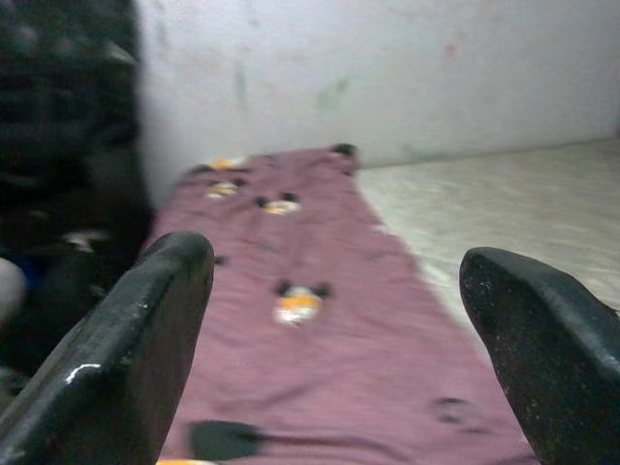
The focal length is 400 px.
Distance of the surface at x=46, y=160 relative to the surface at x=120, y=97?
[A] 9.5 in
[B] 4.8 in
A
Can you tell if the surface at x=46, y=160 is more than 50 in away from the camera?
[A] Yes
[B] No
B
Compared to the surface at x=301, y=420, how much farther from the lens is the surface at x=17, y=304?
[A] 47.4 in
[B] 13.1 in
[C] 20.1 in
[D] 30.9 in
B
